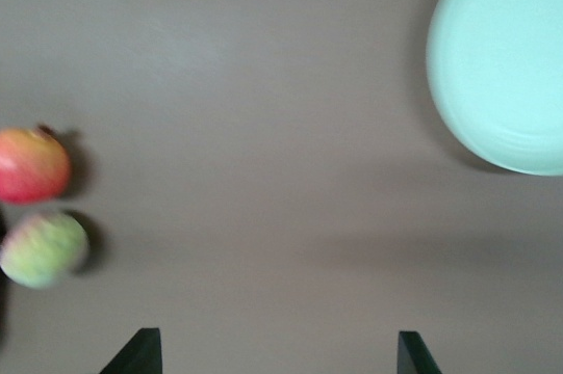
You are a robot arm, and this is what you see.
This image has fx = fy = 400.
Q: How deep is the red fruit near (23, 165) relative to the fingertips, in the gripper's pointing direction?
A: 23.0 centimetres
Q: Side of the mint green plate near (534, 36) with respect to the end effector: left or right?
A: Right
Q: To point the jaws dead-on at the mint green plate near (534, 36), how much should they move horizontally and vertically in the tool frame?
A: Right 22.5 centimetres, up 18.2 centimetres
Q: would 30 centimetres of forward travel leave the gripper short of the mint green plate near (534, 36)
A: No
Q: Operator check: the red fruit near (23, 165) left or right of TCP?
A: Left
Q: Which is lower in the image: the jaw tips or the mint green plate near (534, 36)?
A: The jaw tips
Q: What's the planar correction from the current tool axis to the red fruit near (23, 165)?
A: Left 26.2 centimetres, up 6.1 centimetres
